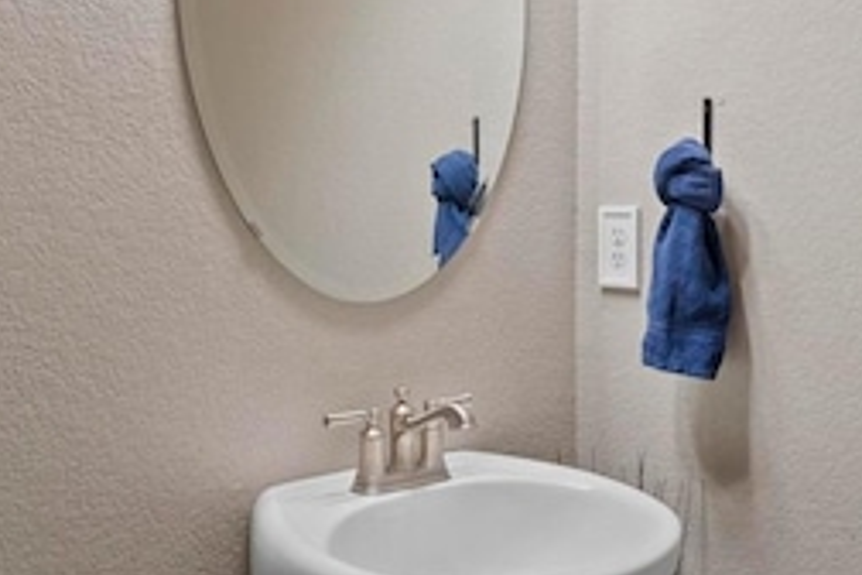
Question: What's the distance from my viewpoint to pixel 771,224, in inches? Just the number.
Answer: 65.0

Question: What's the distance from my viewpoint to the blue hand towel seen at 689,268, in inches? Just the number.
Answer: 64.4

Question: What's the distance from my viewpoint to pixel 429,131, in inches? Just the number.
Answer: 68.0

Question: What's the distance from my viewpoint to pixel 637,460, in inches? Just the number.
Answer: 71.4

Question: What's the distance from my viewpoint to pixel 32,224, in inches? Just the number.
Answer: 54.4

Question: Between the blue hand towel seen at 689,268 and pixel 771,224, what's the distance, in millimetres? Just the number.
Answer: 120

